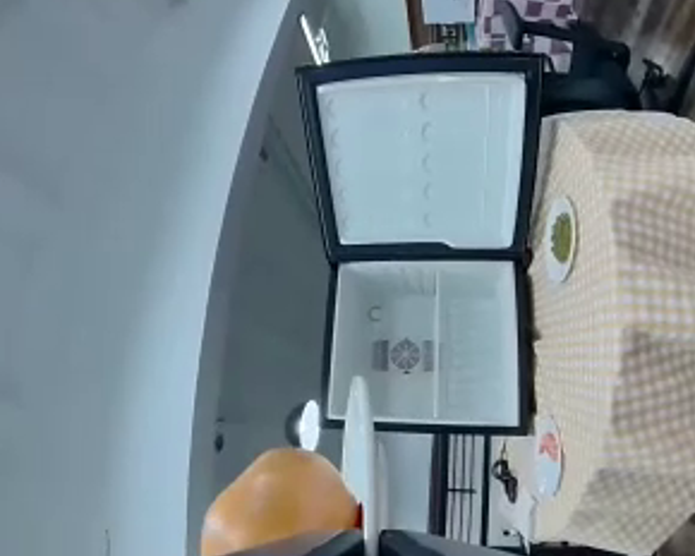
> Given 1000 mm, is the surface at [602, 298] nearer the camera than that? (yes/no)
Yes.
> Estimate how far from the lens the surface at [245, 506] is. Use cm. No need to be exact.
11 cm or so.
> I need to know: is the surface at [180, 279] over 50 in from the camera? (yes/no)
Yes.
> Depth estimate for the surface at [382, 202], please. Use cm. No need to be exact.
Close to 80 cm.
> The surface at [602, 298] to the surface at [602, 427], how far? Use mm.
~179 mm
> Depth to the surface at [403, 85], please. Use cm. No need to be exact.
That's 67 cm.
